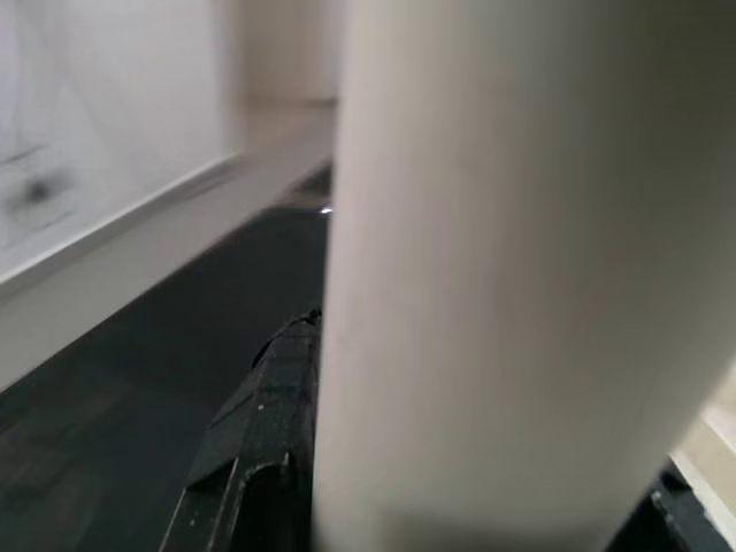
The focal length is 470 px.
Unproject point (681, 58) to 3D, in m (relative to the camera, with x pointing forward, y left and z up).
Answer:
(0.039, -0.026, 0.018)

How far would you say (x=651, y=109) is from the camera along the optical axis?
0.134ft

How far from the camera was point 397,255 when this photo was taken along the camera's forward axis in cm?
4.9

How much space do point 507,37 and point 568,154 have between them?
0.039 ft

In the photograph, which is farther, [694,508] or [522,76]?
[694,508]

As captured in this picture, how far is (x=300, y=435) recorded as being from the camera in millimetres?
63

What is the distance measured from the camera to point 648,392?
0.053m

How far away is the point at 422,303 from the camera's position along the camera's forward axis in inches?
1.96

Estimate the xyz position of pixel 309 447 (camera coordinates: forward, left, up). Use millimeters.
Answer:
(63, 8, -24)

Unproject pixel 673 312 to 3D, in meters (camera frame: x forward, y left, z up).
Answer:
(0.049, -0.032, -0.004)

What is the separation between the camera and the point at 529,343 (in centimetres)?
4.9

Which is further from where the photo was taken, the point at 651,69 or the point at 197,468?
the point at 197,468

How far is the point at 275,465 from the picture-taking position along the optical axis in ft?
0.194

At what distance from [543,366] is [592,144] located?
0.077 ft

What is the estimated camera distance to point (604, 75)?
40 mm

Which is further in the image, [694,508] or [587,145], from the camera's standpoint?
[694,508]

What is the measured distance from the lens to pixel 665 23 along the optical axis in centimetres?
3.8

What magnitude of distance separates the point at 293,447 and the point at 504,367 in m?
0.030
